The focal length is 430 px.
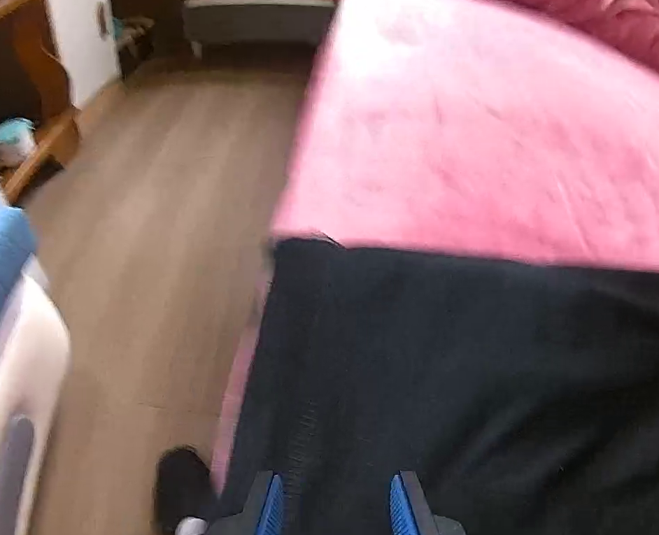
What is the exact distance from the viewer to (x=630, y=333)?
18.4cm

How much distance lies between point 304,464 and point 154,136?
45.04 inches

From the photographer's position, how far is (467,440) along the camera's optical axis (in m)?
0.161

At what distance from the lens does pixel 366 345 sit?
18.2cm

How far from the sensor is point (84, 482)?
1.710ft

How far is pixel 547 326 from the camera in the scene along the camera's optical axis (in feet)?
0.607

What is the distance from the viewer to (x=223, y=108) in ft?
3.926

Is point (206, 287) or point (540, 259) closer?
point (540, 259)

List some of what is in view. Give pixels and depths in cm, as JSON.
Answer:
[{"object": "pink bed", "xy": [520, 145], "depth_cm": 33.9}, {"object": "wooden floor", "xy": [155, 241], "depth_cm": 83.9}]

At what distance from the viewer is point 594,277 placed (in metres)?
0.198

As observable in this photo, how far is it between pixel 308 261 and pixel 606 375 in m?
0.156

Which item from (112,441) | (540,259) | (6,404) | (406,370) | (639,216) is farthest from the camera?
(112,441)

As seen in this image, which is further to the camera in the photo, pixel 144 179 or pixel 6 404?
pixel 144 179

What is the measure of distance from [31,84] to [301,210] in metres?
1.026

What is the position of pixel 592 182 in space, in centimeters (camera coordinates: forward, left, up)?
(31.8, -22.1, 8.5)

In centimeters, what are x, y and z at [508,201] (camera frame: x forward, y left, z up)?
(28.6, -12.4, 5.1)

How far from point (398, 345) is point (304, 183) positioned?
0.156 meters

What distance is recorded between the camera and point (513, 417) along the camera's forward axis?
0.545 ft
